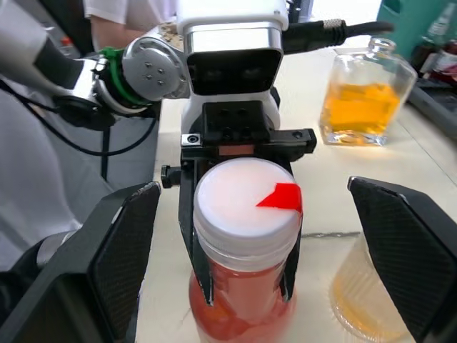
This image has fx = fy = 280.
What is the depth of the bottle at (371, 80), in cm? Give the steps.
Physical span: about 14.2 cm
Edge pixels: (356, 145), (382, 38)
Apparent span = sqrt((382 - 356)^2 + (145 - 38)^2) = 110 px
Depth = focal length * physical span / apparent span = 280 * 14.2 / 110 = 36.1 cm
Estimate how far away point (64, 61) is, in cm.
28.2
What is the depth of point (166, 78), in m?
0.236
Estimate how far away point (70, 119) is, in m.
0.306
